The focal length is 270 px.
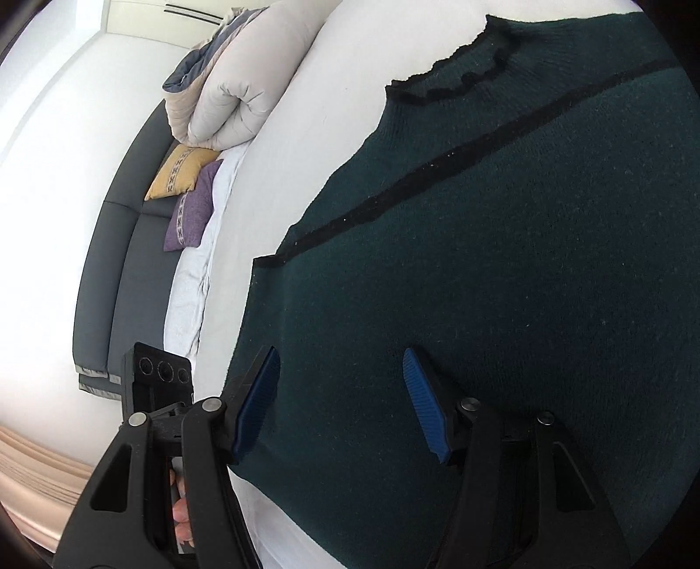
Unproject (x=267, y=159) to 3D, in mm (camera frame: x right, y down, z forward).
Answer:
(-207, -366, 693)

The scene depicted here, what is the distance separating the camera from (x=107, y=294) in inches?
50.86

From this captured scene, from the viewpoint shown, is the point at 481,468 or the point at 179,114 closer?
the point at 481,468

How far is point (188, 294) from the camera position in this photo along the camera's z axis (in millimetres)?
1078

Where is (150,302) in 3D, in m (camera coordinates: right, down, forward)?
(-1.197, 0.091, 1.398)

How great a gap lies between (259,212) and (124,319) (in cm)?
144.3

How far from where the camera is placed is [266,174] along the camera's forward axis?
65.8cm

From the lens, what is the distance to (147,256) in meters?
1.416

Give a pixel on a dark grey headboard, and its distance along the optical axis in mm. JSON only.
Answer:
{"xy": [109, 272], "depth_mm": 1301}

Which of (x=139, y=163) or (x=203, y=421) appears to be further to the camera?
(x=139, y=163)

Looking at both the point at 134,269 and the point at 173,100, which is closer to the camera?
the point at 173,100

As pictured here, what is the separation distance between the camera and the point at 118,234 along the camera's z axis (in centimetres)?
133.6

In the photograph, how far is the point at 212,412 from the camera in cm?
7.6

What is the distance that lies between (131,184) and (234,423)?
81.39 inches

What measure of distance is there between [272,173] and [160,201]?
4.363ft

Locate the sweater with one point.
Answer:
(503, 272)

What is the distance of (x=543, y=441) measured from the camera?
0.055m

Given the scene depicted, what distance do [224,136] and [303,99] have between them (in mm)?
600

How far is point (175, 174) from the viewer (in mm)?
1242
